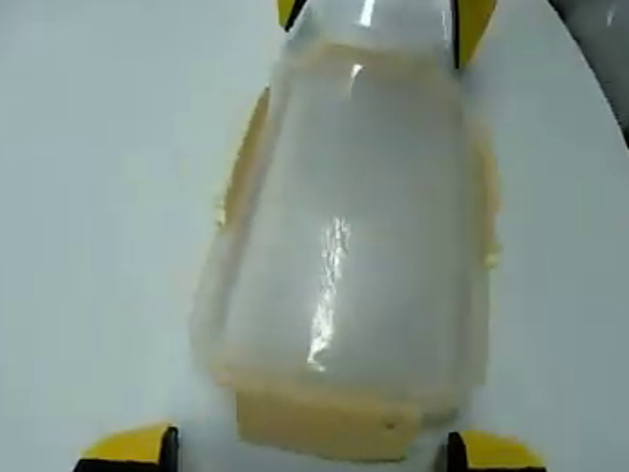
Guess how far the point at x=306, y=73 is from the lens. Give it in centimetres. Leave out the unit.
20.9

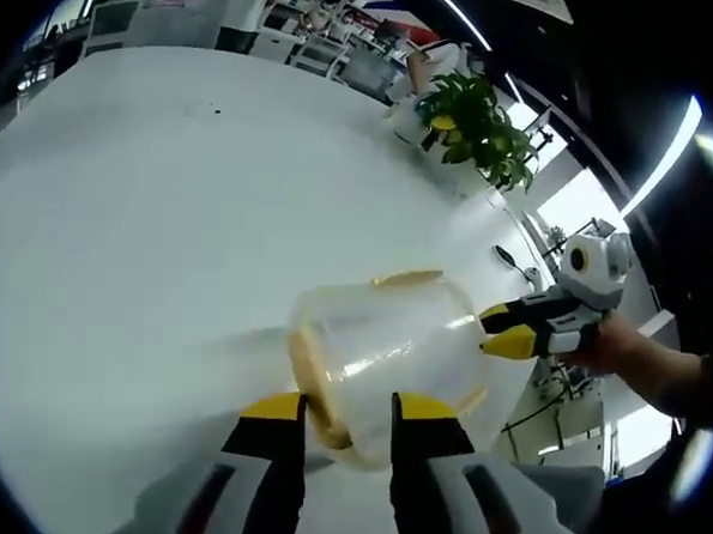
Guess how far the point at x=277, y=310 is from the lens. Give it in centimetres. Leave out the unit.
18.9

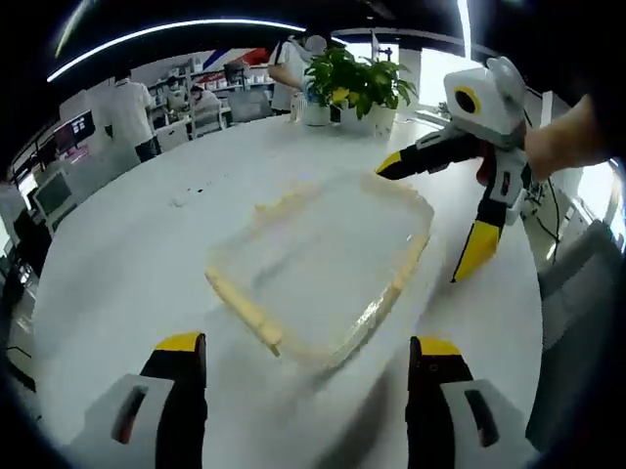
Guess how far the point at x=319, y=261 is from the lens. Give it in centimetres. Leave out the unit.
21.6

